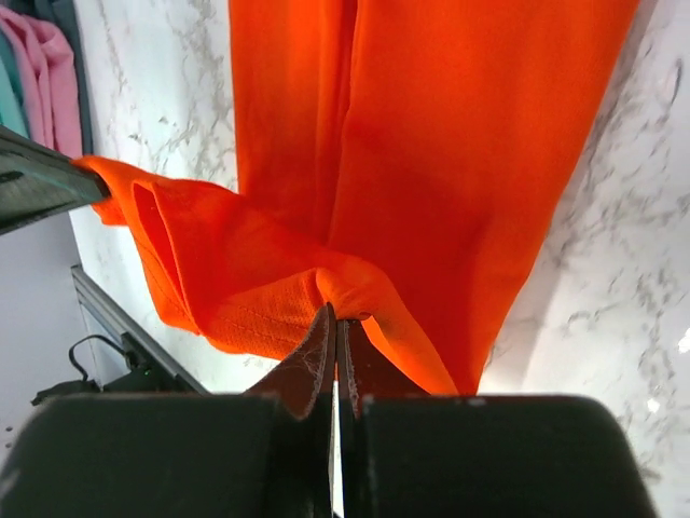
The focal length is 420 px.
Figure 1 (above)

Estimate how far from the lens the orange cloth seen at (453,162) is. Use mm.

186

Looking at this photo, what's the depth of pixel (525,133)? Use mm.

164

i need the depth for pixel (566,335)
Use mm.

190

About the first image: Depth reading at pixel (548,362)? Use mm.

200

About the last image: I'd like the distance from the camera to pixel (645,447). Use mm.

182

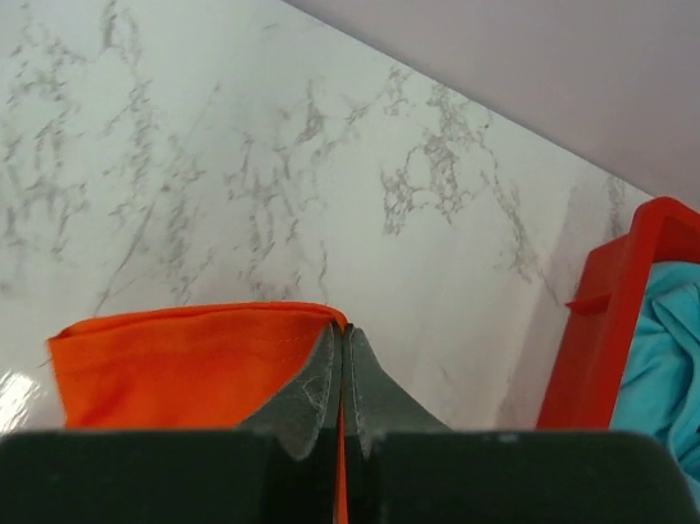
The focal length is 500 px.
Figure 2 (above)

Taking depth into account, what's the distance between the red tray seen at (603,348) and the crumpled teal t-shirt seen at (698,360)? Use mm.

65

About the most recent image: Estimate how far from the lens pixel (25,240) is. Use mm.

294

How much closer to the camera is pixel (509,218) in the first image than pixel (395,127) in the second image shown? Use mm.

202

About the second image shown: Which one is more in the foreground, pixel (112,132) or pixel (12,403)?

pixel (12,403)

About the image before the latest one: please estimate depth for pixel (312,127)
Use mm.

240

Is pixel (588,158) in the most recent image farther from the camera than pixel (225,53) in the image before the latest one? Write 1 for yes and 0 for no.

1

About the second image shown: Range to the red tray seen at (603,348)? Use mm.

297

